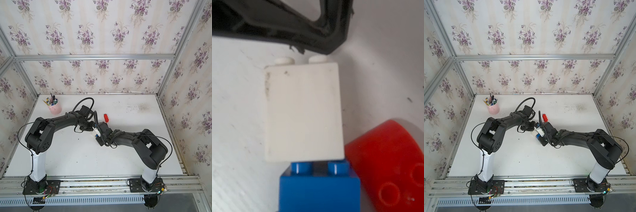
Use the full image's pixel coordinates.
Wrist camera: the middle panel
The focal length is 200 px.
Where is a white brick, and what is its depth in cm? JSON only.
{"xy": [303, 111], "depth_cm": 8.9}
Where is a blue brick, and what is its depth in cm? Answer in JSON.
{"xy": [319, 203], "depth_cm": 8.1}
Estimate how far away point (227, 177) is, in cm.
10.9
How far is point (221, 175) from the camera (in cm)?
10.9
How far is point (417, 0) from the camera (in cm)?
12.2
